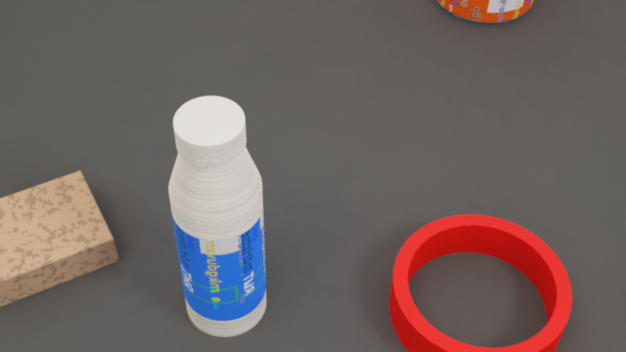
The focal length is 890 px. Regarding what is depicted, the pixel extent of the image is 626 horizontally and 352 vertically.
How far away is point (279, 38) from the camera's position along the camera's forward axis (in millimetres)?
622

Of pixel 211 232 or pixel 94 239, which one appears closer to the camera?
pixel 211 232

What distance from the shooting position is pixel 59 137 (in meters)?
0.55

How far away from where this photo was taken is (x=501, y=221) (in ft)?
1.59

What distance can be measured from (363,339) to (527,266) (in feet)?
0.33

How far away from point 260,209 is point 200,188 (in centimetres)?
3.8

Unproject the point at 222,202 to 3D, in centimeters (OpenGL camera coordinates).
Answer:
(-3.9, -1.1, -38.6)

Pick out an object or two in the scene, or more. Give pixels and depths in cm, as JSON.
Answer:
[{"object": "bottle", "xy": [218, 218], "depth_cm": 39.0}]

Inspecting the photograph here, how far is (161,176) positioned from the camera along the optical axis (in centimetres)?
53.4

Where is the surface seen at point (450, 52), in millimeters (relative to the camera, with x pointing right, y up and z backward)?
(95, 85, -615)

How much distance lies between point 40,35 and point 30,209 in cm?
17.8

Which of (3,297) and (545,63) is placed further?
(545,63)

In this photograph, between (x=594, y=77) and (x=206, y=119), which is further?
(x=594, y=77)

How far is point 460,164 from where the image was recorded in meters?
0.55

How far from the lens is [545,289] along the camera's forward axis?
0.47 meters

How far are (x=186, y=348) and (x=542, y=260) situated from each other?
0.19 m

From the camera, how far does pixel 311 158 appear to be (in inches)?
21.51

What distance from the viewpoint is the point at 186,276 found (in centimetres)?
43.5
